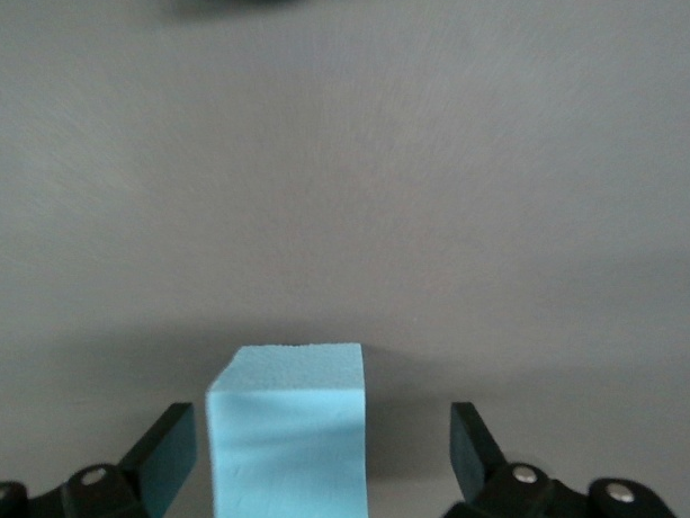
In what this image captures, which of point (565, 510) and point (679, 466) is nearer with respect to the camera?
point (565, 510)

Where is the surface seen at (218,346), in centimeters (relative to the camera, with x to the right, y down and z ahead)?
(-6.3, 4.3, 21.5)

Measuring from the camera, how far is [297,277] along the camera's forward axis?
21.3 cm

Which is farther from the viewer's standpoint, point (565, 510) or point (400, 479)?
point (400, 479)

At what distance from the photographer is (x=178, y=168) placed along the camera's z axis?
8.16 inches

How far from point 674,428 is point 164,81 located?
30.9cm

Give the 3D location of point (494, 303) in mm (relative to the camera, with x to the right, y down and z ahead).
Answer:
(75, 22, 217)

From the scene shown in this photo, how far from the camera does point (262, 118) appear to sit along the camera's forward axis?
20.6cm

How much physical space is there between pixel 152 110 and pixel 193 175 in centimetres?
3.5

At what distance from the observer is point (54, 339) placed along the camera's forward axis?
213 millimetres

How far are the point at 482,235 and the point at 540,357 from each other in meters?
0.07

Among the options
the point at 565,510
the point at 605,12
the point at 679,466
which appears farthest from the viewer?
the point at 679,466

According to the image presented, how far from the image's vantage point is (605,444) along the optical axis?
0.738ft

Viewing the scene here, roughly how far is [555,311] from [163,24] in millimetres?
234

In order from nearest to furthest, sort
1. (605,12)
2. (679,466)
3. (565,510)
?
(565,510) → (605,12) → (679,466)

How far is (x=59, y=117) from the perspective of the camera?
0.669ft

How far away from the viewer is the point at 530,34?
20.5 centimetres

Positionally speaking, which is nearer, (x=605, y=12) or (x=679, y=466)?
(x=605, y=12)

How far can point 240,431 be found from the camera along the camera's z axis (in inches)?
5.80

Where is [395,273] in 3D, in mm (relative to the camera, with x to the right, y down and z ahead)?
(25, 7, 214)

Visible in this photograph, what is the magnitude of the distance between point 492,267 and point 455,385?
0.06 meters

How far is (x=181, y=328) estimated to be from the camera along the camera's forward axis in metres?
0.21

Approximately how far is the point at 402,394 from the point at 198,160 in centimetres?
15.3
